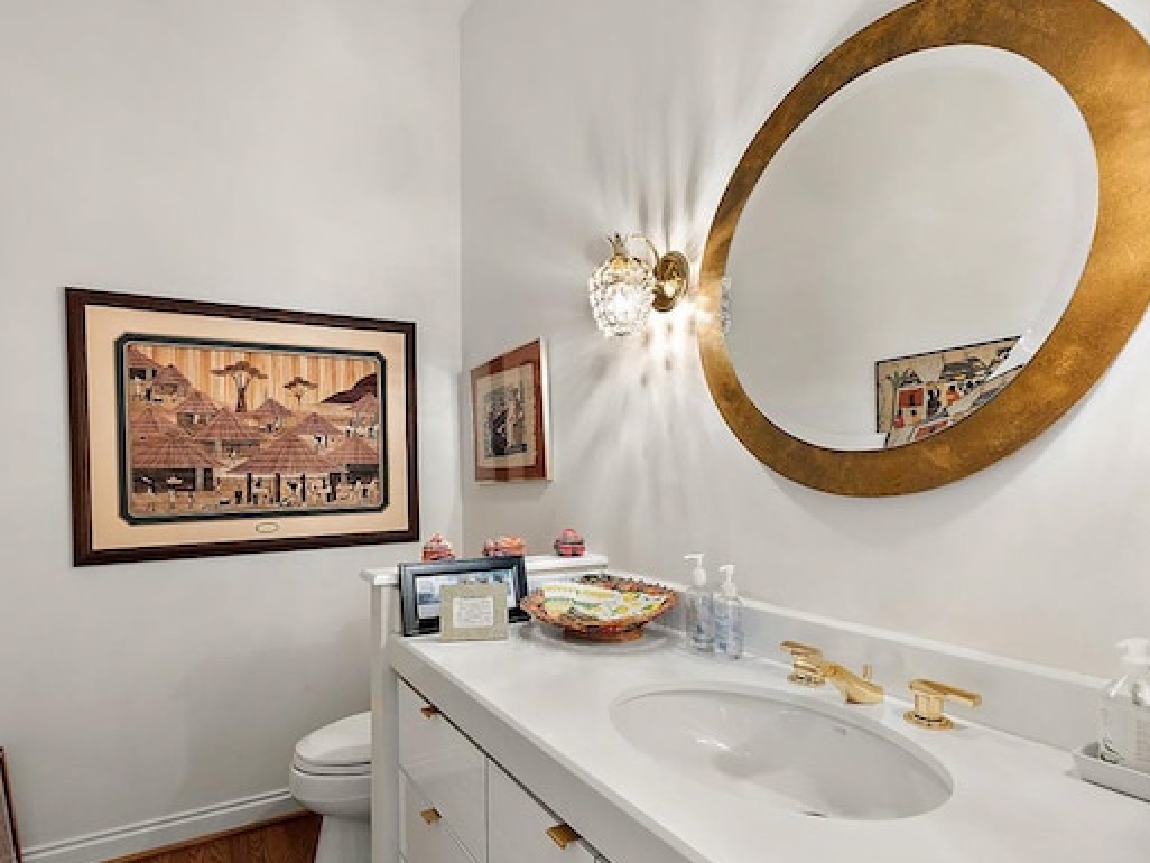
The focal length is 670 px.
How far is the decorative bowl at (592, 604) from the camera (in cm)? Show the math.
Edges: (524, 604), (674, 604)
Real size ≈ 32.3 cm
Apparent size = 674 − 524 = 150 px
Depth = focal length × real size / apparent size = 670 × 32.3 / 150 = 144.3 cm
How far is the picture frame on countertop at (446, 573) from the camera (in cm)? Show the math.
Edges: (398, 600), (528, 590)
Real size ≈ 30.1 cm
Apparent size = √((528 − 398)² + (600 − 590)²) = 130 px
Depth = focal length × real size / apparent size = 670 × 30.1 / 130 = 155.1 cm
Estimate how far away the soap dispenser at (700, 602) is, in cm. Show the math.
Edges: (698, 552), (700, 651)
Real size ≈ 20.1 cm
Apparent size = √((700 − 698)² + (651 − 552)²) = 99 px
Depth = focal length × real size / apparent size = 670 × 20.1 / 99 = 136.0 cm
